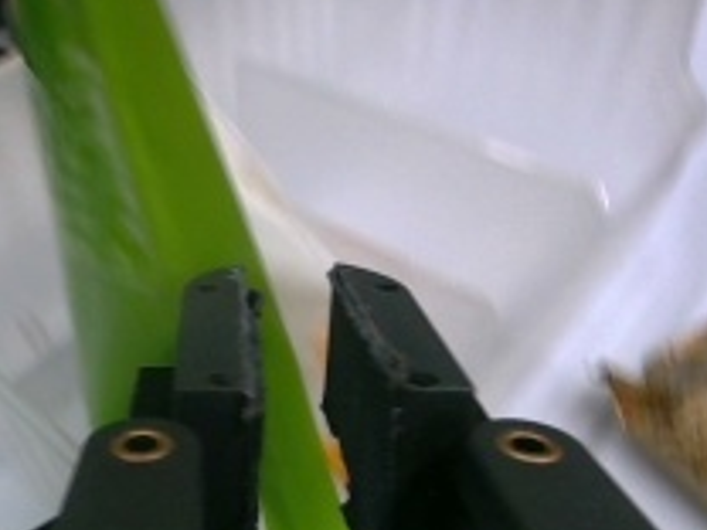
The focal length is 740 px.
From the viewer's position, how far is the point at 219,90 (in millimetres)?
253

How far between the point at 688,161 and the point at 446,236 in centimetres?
13.3

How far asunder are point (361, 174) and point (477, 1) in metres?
0.090

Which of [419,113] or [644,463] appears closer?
[644,463]

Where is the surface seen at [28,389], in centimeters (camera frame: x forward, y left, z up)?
(22.1, 10.3, -4.0)

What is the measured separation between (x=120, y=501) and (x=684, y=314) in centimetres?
23.6

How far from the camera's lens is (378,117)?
22.4 cm

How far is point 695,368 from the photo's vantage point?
216mm

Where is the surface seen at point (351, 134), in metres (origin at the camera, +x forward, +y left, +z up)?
(0.235, 0.001, 0.041)

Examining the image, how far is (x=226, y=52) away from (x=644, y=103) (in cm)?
14.1

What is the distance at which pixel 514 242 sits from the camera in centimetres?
22.4

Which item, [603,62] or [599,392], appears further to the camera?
[603,62]

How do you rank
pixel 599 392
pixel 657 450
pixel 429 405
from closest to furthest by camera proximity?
pixel 429 405
pixel 657 450
pixel 599 392

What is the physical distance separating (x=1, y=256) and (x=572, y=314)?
0.598ft

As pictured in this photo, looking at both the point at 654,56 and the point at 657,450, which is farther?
the point at 654,56

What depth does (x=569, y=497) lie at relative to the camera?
0.218 feet

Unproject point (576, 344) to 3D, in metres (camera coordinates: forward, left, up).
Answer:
(0.247, -0.068, -0.025)

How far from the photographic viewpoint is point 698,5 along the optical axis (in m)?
0.244

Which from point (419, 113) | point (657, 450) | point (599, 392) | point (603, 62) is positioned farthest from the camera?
point (419, 113)

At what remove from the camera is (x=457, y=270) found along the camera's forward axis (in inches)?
9.82

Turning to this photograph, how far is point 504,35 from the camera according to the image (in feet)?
0.935

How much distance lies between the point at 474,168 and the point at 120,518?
0.173 meters

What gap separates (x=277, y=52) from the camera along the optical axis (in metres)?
0.273
